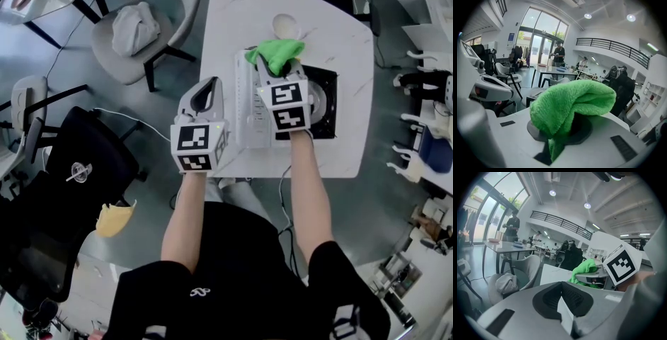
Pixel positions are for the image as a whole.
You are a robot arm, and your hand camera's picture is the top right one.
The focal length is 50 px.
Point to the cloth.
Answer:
(572, 98)

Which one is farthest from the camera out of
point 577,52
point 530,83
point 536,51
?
point 577,52

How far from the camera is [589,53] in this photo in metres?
3.79

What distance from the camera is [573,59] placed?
484.6 centimetres

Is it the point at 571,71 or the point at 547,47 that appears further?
the point at 547,47

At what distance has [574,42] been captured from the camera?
3873 millimetres

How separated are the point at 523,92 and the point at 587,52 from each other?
5.01 m

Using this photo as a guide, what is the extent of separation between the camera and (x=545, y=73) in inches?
32.02

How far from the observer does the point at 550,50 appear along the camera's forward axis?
3445 mm

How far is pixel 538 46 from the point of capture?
287.9 cm

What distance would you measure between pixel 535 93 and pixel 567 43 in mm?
4731

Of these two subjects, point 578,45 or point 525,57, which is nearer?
point 525,57

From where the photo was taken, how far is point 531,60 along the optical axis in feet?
10.09

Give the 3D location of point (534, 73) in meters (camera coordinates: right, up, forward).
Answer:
(-0.744, 0.261, 1.258)

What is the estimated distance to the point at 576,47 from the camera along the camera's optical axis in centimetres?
404.9

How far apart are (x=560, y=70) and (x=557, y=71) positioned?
90mm

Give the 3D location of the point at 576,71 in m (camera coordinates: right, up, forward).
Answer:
(0.453, 0.358, 1.411)

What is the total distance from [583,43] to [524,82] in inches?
205.75
